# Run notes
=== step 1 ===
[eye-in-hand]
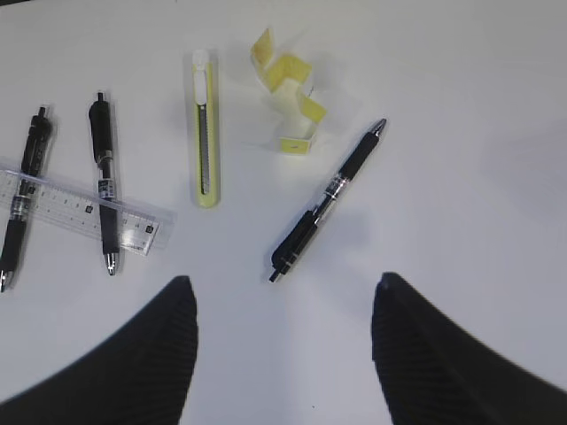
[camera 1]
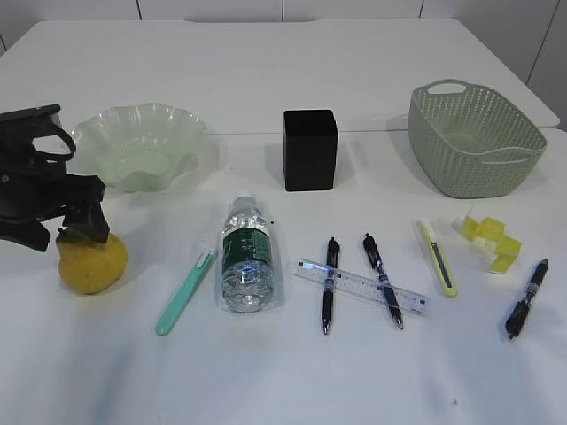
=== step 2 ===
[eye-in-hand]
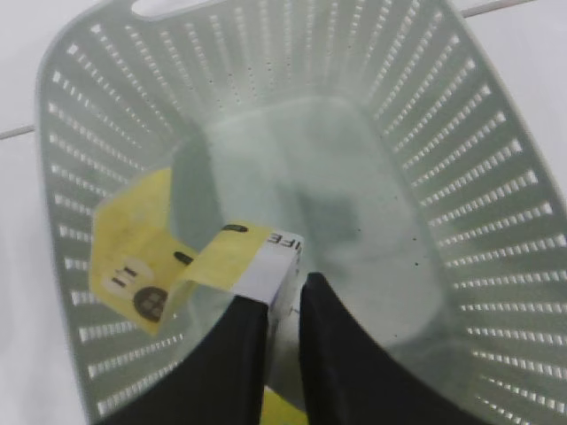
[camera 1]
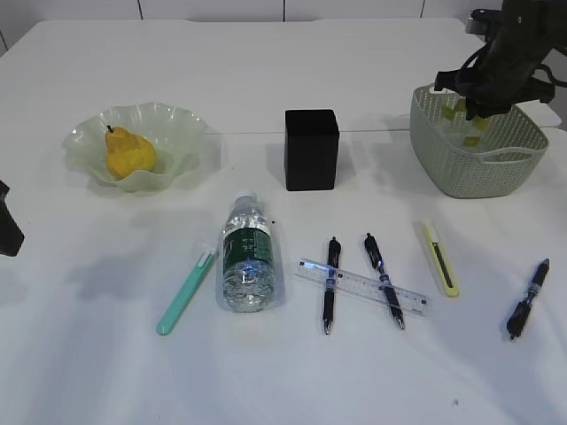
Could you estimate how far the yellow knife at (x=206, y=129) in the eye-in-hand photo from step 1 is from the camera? 33.9cm
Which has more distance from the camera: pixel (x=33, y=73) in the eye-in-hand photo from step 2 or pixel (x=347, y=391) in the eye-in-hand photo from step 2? pixel (x=33, y=73) in the eye-in-hand photo from step 2
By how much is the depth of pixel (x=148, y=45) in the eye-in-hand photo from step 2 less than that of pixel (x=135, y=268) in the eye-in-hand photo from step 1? 14.6cm
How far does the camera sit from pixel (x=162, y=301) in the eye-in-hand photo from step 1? 9.9cm
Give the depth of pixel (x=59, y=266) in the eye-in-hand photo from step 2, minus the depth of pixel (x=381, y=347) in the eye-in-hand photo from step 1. 3.8cm
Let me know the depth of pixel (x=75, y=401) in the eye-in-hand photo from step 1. 6.5cm
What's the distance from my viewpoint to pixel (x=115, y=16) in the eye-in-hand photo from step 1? 37.7cm
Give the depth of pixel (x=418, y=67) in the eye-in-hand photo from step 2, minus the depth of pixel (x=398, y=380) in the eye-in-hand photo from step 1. 9.4cm
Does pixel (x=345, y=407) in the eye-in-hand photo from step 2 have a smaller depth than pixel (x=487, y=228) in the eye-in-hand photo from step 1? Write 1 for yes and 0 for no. 1
